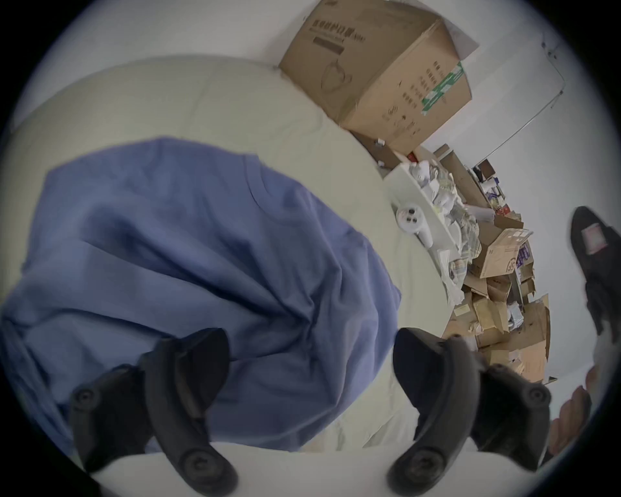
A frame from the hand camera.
Of the point at (x=189, y=136) and the point at (x=397, y=230), the one farther from the camera is the point at (x=397, y=230).
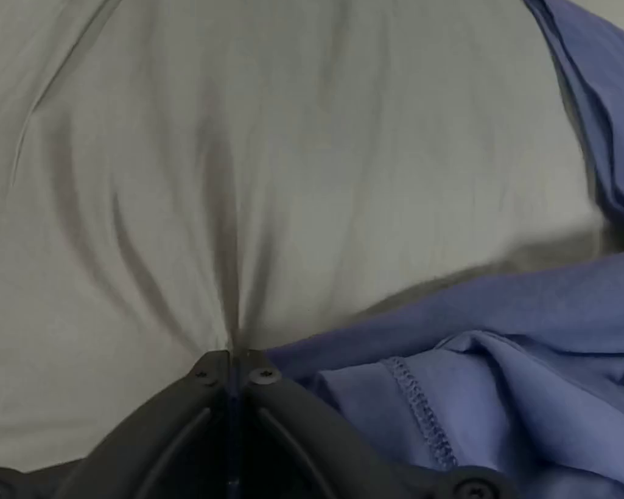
Of the point at (x=338, y=38) and the point at (x=184, y=168), the one farther from the camera is the point at (x=338, y=38).
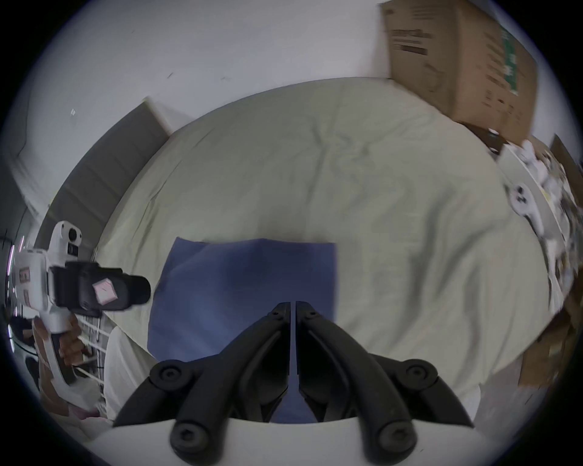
Of the point at (x=209, y=234) and the point at (x=363, y=344), the one farther from the camera is the point at (x=209, y=234).
